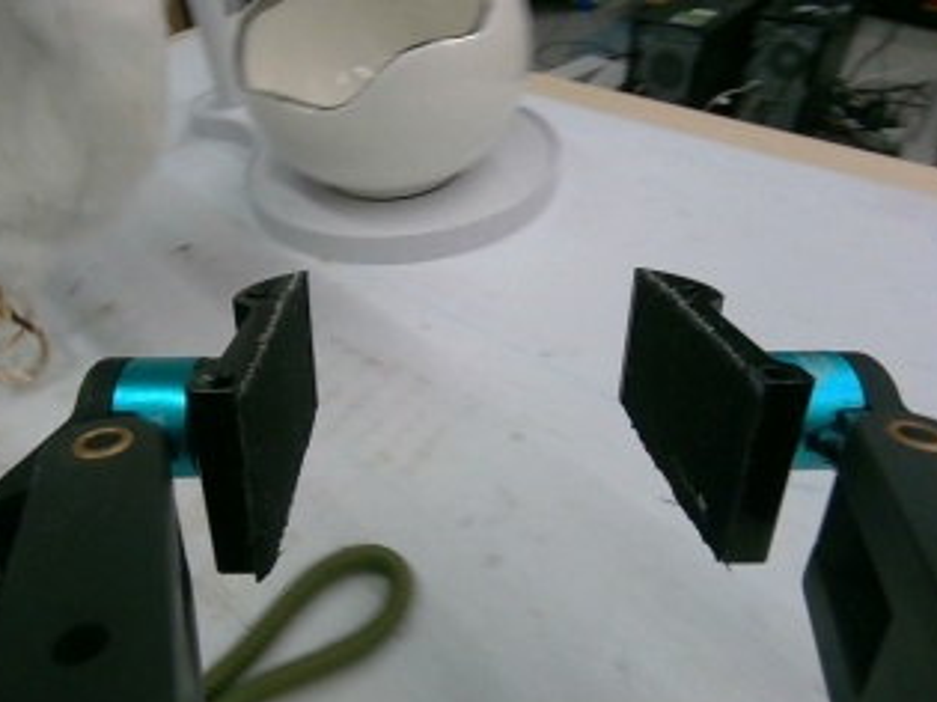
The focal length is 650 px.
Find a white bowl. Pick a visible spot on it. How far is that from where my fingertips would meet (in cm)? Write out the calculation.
Where the fingertips would meet: pixel (469, 394), depth ≈ 11.2 cm
White bowl: pixel (382, 81), depth ≈ 24.5 cm
Forward = object depth - fingertip depth = 24.5 - 11.2 = 13.3 cm
Right of the fingertips ≈ -2.3 cm
Down from the fingertips ≈ -11.1 cm
Straight-line distance = sqrt(forward^2 + right^2 + down^2) = sqrt(13.3^2 + (-2.3)^2 + (-11.1)^2) = 17.5 cm
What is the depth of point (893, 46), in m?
2.004
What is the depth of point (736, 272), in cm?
27.2
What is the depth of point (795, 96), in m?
1.413
